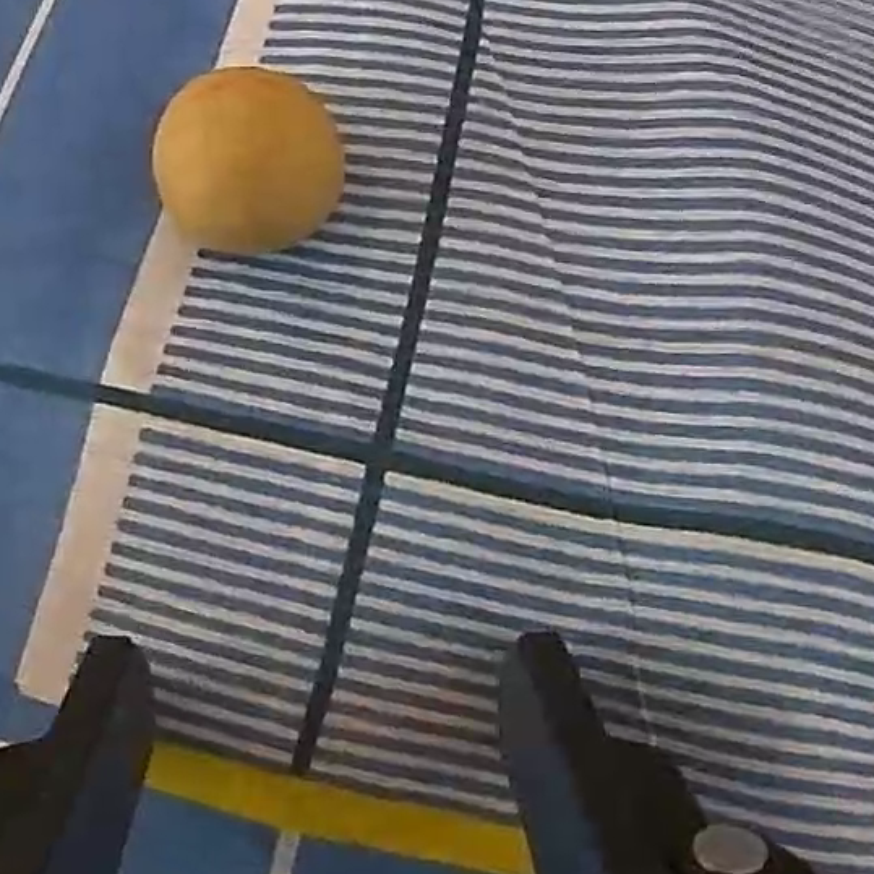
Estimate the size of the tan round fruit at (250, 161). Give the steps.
True size ~ 2.7 cm
Edge pixels: (151, 161), (346, 161)
Apparent size = 346 - 151 = 195 px
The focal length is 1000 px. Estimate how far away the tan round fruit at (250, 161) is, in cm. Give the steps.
Depth = focal length * true size / apparent size = 1000 * 2.7 / 195 = 13.8 cm
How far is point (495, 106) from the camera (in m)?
0.14
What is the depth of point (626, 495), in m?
0.12
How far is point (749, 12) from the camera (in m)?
0.14
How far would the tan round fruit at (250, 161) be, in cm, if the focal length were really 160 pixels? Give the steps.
Depth = focal length * true size / apparent size = 160 * 2.7 / 195 = 2.2 cm
